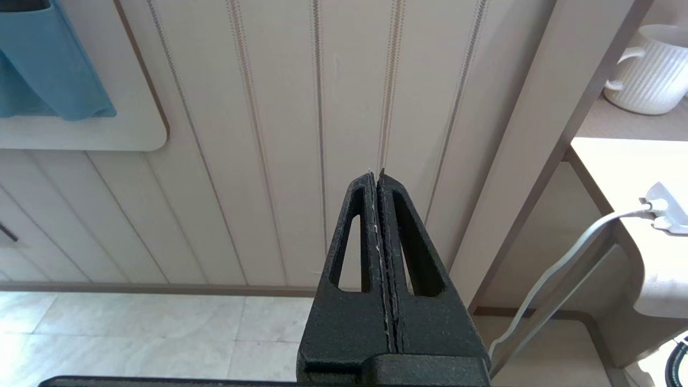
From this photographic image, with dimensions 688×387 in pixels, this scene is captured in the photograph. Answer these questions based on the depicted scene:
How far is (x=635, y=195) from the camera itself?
39.2 cm

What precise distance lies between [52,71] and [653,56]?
86.5cm

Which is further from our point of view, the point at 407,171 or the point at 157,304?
the point at 157,304

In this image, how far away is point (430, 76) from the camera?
58.9 cm

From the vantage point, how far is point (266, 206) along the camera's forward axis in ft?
2.734

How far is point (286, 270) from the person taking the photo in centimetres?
103.7

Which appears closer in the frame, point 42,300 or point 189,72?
point 189,72

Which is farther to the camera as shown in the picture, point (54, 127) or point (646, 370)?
point (646, 370)

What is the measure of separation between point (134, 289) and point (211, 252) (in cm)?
38.0

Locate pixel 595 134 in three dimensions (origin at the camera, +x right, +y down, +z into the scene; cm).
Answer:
(34.8, -8.6, 49.1)

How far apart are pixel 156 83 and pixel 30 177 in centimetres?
44.2

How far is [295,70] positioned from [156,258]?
731mm

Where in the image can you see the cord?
(568, 257)

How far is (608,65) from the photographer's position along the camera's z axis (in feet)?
1.221

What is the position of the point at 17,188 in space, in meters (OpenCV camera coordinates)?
(-0.757, -0.015, 0.807)

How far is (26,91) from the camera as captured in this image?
583 millimetres

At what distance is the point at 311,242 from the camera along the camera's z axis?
0.936 m

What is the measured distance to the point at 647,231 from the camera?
1.152 feet
